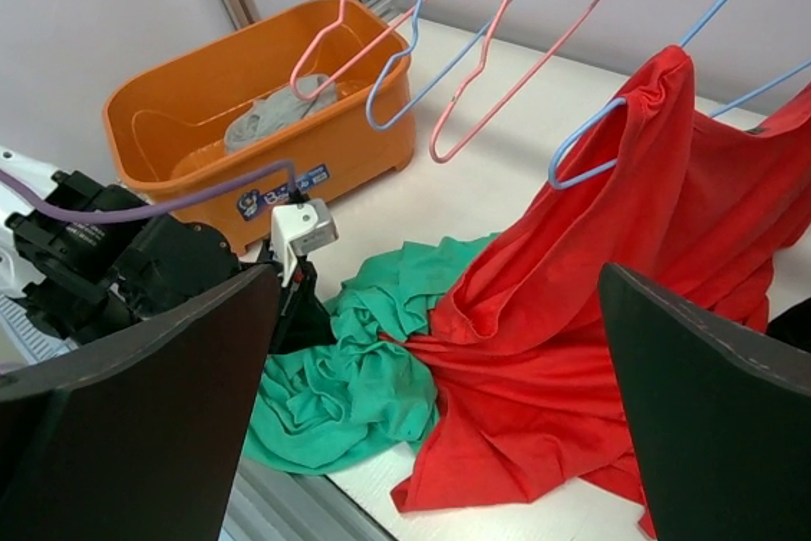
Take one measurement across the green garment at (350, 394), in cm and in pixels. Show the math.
True span ≈ 23.0 cm
Endpoints: (327, 473), (392, 253)
Apparent span = √((392 - 327)² + (473 - 253)²) = 229 px
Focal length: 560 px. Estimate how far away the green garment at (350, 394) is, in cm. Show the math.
Depth = focal length · true span / apparent span = 560 · 23.0 / 229 = 56.2 cm
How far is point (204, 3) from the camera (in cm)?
91.5
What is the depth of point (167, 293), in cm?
40.6
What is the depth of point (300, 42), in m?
0.866
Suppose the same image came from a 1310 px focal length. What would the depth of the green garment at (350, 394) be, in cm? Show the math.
Depth = focal length · true span / apparent span = 1310 · 23.0 / 229 = 131.6 cm
